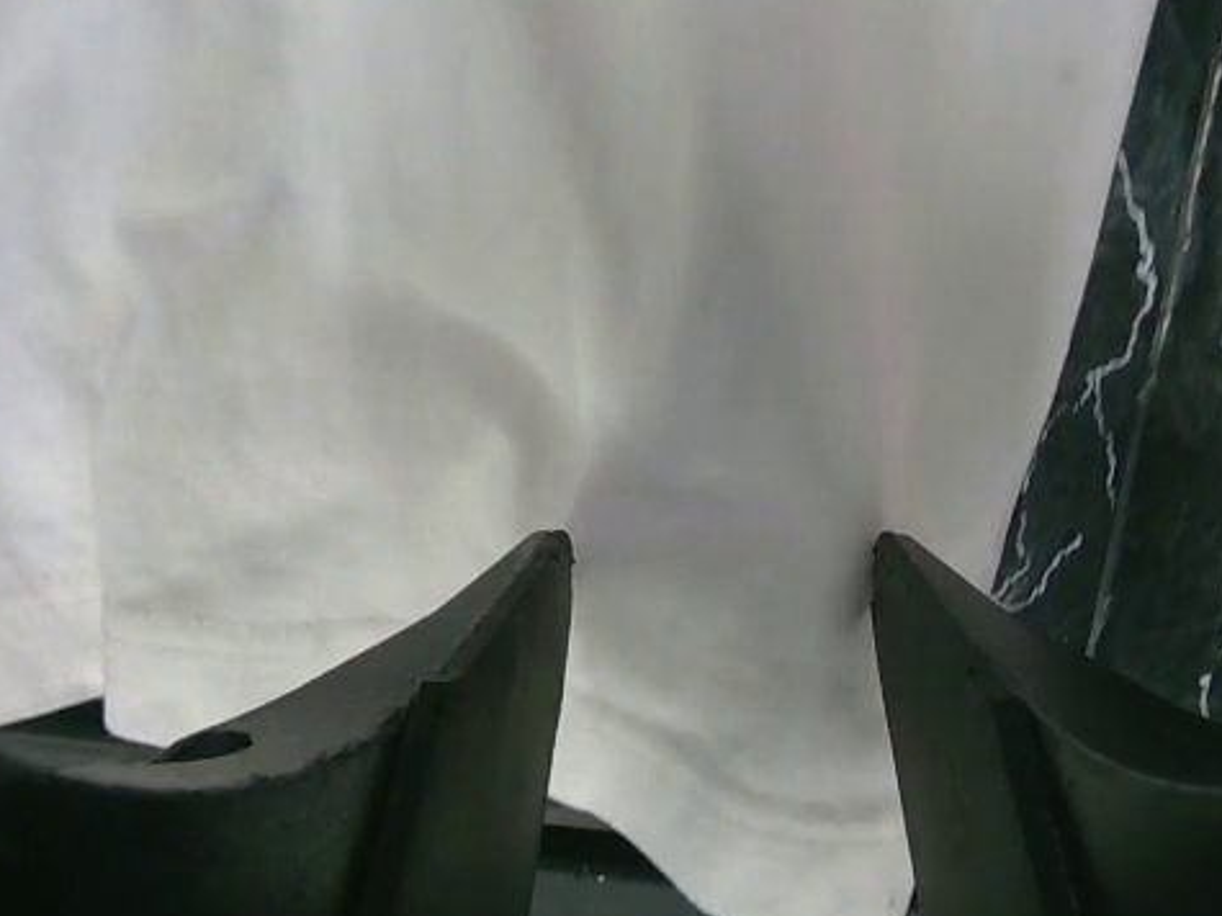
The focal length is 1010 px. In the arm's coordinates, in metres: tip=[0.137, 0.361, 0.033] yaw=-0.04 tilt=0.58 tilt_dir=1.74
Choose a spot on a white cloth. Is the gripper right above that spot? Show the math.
White cloth: at (405, 186)
Where the gripper would land: (721, 546)
Gap right in the image ≈ -0.047 m
Gap up in the image ≈ 0.053 m
Image right, in the arm's axes = (cos(yaw), sin(yaw)) = (cos(-0.04), sin(-0.04)) = (0.999, -0.040)
Image up, in the arm's axes = (-sin(yaw), cos(yaw)) = (0.040, 0.999)
Move = gap right × image right + gap up × image up = -0.047 × (0.999, -0.040) + 0.053 × (0.040, 0.999) = (-0.045, 0.055) m
Goal = tip + move = (0.137, 0.361) + (-0.045, 0.055) = (0.092, 0.416) m
Distance to move = √((-0.045)² + 0.055²) = 0.071 m
Lined up (within 0.02 m)? 0.071 ≥ 0.02, so no
